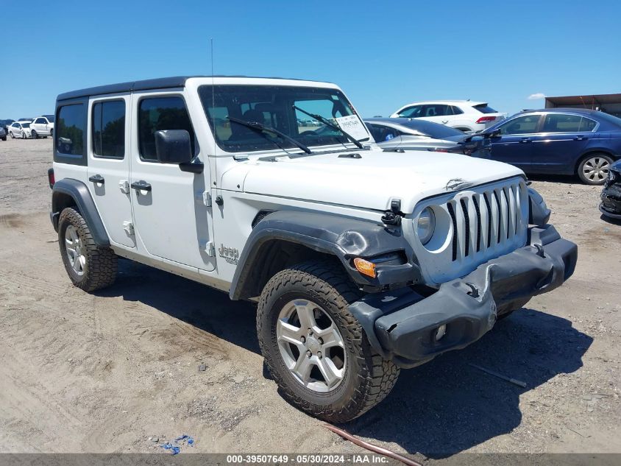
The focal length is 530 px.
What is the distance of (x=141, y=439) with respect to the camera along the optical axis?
3.14 m

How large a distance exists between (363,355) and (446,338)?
45cm

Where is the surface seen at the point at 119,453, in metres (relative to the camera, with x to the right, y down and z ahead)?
(-1.09, 1.25, 3.03)

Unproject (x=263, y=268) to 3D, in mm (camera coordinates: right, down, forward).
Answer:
(-313, 233, 3514)

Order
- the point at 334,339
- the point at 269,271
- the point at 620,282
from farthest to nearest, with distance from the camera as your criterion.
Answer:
the point at 620,282 → the point at 269,271 → the point at 334,339

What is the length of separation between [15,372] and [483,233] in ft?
11.6

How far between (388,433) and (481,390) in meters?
0.82

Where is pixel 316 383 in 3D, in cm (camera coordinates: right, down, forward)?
(4, 92, 323)

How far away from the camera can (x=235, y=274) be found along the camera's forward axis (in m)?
3.51

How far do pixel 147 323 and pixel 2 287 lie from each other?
7.57ft

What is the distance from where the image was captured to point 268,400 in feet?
11.5

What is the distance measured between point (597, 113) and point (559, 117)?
2.28 ft

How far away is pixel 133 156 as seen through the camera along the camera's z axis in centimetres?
457

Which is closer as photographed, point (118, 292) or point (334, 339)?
point (334, 339)

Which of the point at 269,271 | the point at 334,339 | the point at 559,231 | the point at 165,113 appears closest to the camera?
the point at 334,339

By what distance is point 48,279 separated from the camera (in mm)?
6268

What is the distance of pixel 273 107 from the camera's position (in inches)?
169

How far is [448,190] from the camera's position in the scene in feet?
9.92

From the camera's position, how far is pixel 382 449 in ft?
9.59

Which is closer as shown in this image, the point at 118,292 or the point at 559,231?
the point at 118,292

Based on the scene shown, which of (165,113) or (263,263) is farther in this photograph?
(165,113)

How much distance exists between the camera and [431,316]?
2.69 metres

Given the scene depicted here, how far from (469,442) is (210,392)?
1.71m
